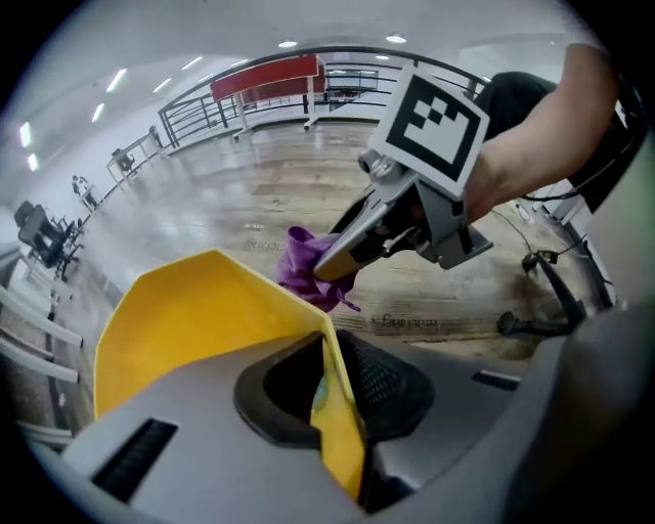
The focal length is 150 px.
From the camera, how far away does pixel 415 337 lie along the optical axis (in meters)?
0.31

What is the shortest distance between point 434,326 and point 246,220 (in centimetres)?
70.0

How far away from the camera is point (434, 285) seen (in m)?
0.38

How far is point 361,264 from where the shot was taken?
0.14 meters

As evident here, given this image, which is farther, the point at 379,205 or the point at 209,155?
the point at 209,155

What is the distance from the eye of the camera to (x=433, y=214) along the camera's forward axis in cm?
9.1

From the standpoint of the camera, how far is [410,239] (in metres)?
0.13

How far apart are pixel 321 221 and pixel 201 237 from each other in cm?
49.0

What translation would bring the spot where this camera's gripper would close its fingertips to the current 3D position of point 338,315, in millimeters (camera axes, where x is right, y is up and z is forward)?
(16, -85, 238)

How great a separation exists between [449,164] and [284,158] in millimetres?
1088

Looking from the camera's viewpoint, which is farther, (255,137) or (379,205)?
(255,137)

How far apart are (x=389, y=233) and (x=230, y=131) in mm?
3001

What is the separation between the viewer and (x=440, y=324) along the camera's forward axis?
0.32 metres

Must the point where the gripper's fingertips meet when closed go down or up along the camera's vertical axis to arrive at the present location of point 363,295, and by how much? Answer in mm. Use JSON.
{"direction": "down", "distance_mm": 43}

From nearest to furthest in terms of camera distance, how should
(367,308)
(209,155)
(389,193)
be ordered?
(389,193) < (367,308) < (209,155)

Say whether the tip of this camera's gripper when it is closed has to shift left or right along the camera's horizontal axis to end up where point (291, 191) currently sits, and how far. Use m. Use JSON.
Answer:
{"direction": "left", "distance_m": 0.173}

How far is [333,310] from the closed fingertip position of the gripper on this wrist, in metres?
0.26

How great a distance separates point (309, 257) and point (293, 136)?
5.238ft

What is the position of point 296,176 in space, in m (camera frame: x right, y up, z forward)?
(-0.163, 0.411, 0.732)

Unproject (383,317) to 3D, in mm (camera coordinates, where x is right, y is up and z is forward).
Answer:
(130, -144, 340)

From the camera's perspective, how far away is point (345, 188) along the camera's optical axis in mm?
647

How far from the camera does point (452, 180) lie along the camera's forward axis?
75mm

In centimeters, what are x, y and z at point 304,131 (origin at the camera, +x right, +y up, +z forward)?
(-24.3, 129.2, 133.0)

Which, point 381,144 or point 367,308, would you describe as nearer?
point 381,144

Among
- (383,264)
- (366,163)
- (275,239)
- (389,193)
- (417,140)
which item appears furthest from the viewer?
(275,239)

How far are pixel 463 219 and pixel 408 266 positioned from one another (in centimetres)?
35.6

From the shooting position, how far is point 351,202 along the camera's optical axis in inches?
23.28
